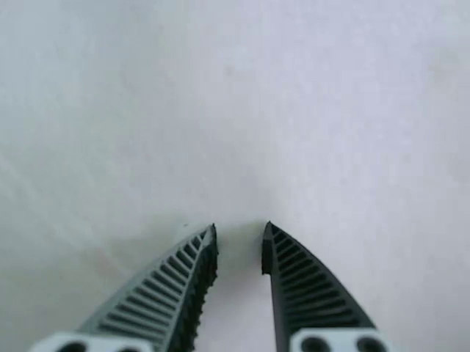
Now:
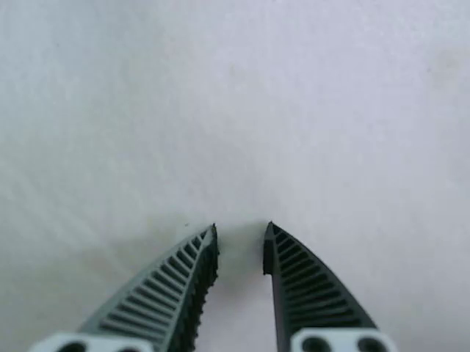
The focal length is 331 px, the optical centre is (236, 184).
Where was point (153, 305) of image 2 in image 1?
on the gripper
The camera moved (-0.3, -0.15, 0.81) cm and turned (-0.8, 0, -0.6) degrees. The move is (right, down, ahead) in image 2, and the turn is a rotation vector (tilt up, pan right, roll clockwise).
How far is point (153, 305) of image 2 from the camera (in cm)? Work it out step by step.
Same point in image 1: it moves with the camera, so can't triangulate
Depth ≈ 8.5 cm
